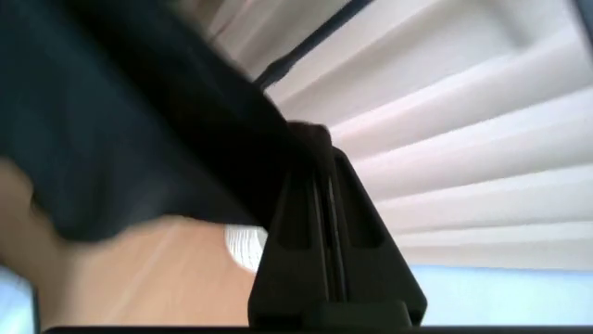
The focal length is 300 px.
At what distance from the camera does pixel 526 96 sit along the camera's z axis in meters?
0.58

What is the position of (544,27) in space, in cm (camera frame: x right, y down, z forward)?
(40.0, -22.4, 48.5)

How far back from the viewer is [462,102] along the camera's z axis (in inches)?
26.28

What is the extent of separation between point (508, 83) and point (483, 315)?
77.8cm

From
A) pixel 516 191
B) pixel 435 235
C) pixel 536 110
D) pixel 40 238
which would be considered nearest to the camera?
pixel 536 110

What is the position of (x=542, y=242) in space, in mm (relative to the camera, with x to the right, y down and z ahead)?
(717, 222, 875)

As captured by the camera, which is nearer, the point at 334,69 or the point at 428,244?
the point at 334,69

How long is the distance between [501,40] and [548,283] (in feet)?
2.64

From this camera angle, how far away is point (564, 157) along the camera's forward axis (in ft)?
2.11

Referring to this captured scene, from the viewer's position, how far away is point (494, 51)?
0.54 m

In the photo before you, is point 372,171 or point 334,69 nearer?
point 334,69

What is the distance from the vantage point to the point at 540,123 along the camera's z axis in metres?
0.61

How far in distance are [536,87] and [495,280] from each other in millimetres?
735

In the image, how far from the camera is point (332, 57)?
77.9 cm

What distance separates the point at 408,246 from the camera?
4.029ft

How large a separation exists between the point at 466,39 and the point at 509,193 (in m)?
0.45

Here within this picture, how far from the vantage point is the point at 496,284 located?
1009 millimetres

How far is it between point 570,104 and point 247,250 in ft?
3.36

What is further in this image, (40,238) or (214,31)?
(40,238)

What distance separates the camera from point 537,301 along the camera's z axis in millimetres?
902

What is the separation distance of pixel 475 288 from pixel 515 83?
773mm

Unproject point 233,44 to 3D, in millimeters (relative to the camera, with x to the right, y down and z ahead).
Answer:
(-171, -337, 831)

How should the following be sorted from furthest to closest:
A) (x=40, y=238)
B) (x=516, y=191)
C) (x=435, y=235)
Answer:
(x=435, y=235) > (x=40, y=238) > (x=516, y=191)
